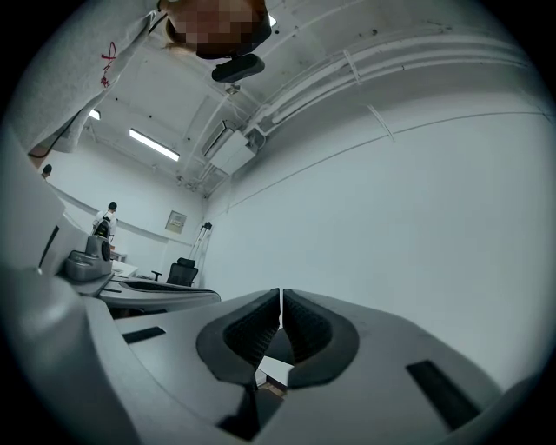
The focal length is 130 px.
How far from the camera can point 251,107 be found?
5.953ft

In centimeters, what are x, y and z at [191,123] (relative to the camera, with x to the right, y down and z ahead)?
(-183.1, -203.9, 202.5)

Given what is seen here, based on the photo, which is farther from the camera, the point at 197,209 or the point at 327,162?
the point at 197,209

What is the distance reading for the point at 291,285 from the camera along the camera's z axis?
1.036 metres

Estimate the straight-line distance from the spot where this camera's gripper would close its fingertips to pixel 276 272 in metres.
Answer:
1.159

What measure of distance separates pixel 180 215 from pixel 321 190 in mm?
3883

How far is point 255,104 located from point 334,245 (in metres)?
2.475

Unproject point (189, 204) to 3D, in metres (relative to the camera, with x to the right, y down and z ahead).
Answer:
(-2.743, -0.545, 3.513)

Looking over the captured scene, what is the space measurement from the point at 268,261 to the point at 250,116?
2337 mm

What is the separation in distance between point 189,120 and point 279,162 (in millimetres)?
2196

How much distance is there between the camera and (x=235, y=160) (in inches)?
88.65

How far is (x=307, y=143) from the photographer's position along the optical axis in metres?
1.526

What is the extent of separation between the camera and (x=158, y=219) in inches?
110.55

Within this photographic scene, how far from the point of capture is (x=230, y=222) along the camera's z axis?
7.232 feet

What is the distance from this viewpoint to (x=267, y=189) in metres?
1.776

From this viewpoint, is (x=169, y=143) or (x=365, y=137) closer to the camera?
(x=365, y=137)

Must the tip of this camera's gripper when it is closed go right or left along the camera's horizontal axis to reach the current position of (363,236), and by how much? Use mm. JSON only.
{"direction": "right", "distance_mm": 572}

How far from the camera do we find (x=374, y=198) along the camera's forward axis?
32.48 inches

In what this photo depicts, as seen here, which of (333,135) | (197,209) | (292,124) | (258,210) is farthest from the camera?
(197,209)

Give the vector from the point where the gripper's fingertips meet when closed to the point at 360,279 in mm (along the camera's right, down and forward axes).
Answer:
(515, 309, 620)

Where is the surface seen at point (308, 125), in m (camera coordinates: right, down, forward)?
(0.417, -1.424, 1.651)

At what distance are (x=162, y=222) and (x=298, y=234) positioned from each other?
3.777 metres

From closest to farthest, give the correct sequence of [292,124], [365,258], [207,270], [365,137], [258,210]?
[365,258]
[365,137]
[258,210]
[292,124]
[207,270]

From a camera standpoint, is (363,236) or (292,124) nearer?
(363,236)

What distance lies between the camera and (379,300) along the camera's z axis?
60.3cm

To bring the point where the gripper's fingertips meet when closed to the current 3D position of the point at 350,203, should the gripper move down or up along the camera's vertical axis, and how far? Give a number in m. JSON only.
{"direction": "up", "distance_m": 0.199}

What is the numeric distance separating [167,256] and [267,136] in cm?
384.8
